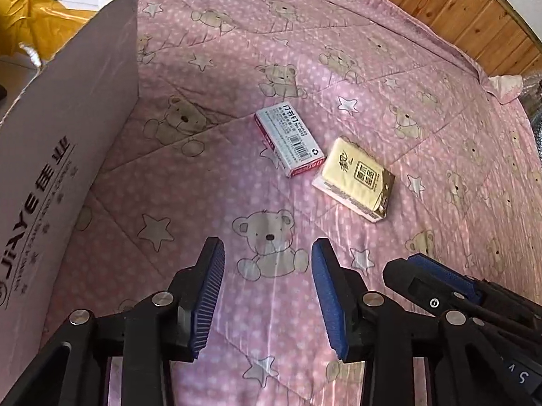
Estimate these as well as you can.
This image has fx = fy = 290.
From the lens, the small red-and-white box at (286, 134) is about 10.2 inches away.
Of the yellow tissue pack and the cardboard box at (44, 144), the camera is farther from the yellow tissue pack.
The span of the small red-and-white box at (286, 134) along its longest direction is 2.8 inches.
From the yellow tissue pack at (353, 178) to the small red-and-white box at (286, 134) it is 2.9 inches.
